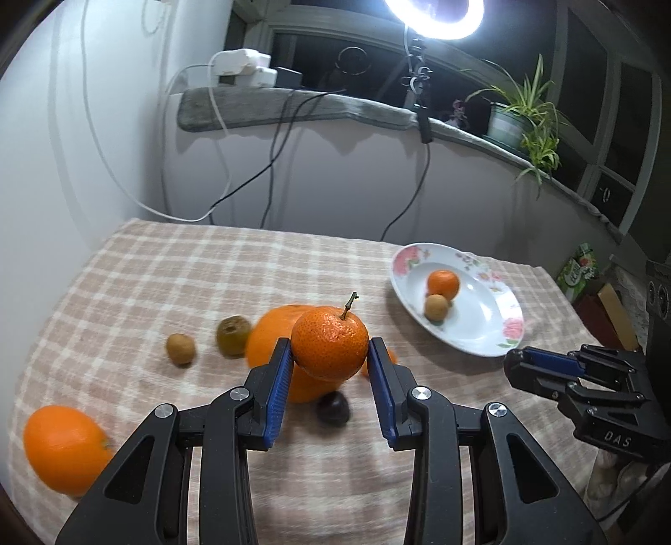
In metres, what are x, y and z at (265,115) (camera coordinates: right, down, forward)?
(-0.112, -0.280, 0.370)

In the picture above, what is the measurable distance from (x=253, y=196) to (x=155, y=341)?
0.365 meters

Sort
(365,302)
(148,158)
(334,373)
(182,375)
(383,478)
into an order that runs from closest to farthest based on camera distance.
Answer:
1. (334,373)
2. (383,478)
3. (182,375)
4. (365,302)
5. (148,158)

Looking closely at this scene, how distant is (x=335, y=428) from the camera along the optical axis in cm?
16.5

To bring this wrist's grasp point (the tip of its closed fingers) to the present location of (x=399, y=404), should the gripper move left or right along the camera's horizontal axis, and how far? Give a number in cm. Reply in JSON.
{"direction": "right", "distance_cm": 2.2}

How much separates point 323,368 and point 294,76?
495 millimetres

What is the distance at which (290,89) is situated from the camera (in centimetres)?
34.9

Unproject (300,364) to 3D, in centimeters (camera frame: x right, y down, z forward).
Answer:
(-1.4, 3.9, 11.3)

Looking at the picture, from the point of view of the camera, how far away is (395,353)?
0.228 metres

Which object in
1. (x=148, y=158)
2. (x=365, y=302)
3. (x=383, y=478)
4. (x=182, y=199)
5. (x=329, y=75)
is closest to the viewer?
(x=383, y=478)

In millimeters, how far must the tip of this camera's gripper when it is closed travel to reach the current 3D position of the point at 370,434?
92

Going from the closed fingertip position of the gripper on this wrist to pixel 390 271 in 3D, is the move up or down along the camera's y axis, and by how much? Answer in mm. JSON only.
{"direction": "up", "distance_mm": 42}

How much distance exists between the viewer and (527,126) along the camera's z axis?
0.396m

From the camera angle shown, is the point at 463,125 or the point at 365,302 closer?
the point at 365,302

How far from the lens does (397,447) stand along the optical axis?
66 mm

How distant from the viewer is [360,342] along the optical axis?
0.112 m

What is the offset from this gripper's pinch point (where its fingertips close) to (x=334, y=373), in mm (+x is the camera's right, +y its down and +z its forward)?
(2, 7, -23)

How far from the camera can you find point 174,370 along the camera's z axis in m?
0.173

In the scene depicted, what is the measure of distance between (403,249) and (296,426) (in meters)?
0.230

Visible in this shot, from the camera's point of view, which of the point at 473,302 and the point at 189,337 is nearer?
the point at 189,337

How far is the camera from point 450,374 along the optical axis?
217mm

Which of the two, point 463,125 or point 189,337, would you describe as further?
point 463,125

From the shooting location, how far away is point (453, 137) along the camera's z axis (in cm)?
40.2

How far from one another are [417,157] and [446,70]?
0.916 m

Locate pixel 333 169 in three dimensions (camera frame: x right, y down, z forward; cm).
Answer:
(0.4, -20.3, 45.3)

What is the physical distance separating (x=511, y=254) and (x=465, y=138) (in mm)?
380

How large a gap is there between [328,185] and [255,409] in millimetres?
457
